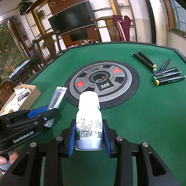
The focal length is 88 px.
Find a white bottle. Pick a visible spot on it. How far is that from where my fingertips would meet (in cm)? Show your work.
Where the fingertips would meet: at (88, 122), depth ≈ 12.9 cm
White bottle: at (88, 123), depth ≈ 9.6 cm
Ahead = object depth − fingertip depth = 9.6 − 12.9 = -3.3 cm
Right of the fingertips ≈ 0.0 cm
Down from the fingertips ≈ -0.9 cm
Total distance = √(ahead² + right² + down²) = √((-3.3)² + 0.0² + (-0.9)²) = 3.4 cm
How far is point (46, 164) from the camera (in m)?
0.043
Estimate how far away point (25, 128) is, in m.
0.089
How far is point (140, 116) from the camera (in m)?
0.144
